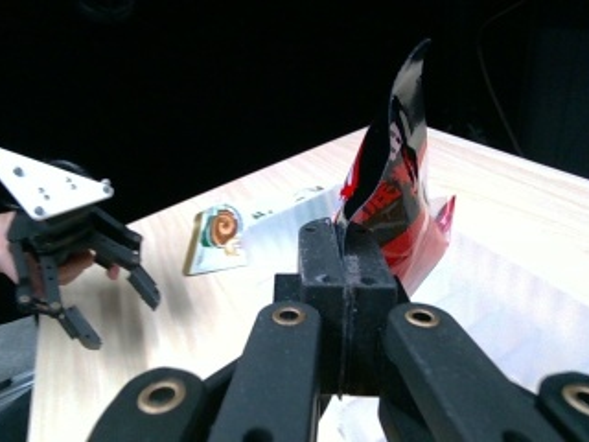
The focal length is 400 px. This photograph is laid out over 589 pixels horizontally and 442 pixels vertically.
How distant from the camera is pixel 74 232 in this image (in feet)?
1.125

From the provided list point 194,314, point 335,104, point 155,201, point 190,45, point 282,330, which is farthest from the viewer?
point 335,104

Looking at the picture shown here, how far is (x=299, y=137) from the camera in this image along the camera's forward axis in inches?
47.80

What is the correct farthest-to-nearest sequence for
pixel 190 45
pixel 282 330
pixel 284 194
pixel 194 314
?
pixel 190 45, pixel 284 194, pixel 194 314, pixel 282 330

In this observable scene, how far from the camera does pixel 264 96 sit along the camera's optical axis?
1.118 meters

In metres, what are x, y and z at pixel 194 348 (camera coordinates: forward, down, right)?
(0.359, 0.115, -0.090)

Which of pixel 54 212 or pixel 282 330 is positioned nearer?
pixel 282 330

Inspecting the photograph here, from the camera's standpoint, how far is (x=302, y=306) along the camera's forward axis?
2.87 inches

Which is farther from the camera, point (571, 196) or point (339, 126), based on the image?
point (339, 126)

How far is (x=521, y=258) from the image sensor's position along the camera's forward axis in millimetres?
371

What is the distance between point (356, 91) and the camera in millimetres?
1243

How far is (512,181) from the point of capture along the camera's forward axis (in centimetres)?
47.8

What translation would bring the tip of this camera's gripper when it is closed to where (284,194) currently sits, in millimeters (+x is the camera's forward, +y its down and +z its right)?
(444, -44, -22)

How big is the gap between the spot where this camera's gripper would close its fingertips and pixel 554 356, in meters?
0.203

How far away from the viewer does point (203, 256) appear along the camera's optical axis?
1.527 feet

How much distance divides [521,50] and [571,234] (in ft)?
3.704

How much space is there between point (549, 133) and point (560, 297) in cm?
133.1

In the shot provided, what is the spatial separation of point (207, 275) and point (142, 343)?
0.099 meters

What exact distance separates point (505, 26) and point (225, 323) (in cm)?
135.5

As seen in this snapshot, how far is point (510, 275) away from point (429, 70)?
51.20 inches

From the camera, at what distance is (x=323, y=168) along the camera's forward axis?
601 millimetres

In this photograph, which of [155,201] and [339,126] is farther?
[339,126]

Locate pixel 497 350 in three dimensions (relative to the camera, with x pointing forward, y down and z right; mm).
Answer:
(253, 82, 129)

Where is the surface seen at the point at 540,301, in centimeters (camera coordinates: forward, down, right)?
(23.6, 4.7, 14.5)

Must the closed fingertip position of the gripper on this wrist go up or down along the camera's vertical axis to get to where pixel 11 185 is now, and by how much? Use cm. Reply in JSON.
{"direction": "up", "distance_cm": 3.3}

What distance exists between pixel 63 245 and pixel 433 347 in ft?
1.150

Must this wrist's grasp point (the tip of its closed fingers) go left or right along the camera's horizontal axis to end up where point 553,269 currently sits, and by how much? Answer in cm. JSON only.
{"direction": "right", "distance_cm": 22.0}
